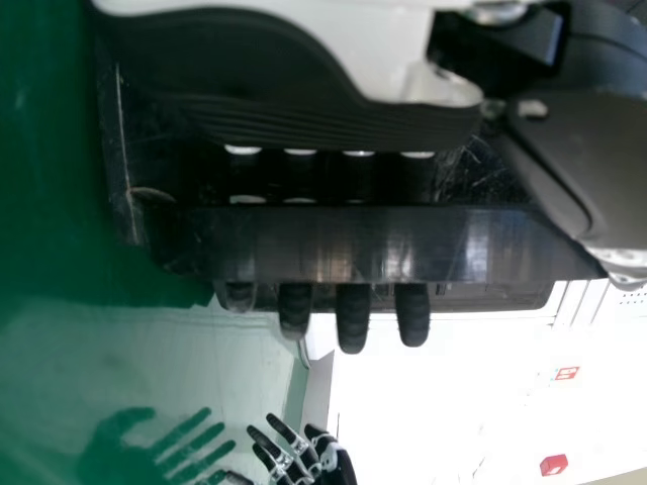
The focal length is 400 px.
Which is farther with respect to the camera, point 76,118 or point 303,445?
point 303,445

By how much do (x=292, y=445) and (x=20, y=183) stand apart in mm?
295

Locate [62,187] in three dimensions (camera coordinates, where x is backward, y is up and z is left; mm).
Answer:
(-138, 18, 111)

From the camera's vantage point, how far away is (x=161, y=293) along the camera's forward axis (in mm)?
222

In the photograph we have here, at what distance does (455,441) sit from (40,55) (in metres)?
1.325

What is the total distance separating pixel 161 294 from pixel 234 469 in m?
0.218

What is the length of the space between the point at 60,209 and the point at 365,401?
3.407 ft

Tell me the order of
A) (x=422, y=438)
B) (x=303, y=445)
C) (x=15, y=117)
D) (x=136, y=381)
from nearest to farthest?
(x=15, y=117) → (x=136, y=381) → (x=303, y=445) → (x=422, y=438)

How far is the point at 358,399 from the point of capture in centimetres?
103.0

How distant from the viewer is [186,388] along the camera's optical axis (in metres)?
0.249

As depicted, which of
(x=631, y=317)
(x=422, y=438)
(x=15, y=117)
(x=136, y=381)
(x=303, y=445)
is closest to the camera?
(x=15, y=117)

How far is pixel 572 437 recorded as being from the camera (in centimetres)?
108.8

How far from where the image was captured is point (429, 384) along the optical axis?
3.227ft

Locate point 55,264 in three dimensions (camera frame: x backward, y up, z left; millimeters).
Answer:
(-133, -13, 110)

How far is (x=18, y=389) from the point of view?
0.107 meters

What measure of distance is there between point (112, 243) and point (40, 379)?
7.4 cm

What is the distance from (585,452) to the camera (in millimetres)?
1122

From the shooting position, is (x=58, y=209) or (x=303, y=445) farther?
(x=303, y=445)

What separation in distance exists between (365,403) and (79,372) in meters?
1.008

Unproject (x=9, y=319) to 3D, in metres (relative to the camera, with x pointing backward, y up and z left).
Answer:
(-0.108, -0.031, 0.113)

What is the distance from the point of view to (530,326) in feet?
2.762

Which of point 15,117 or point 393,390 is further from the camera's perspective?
point 393,390

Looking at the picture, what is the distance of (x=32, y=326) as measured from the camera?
0.119 meters
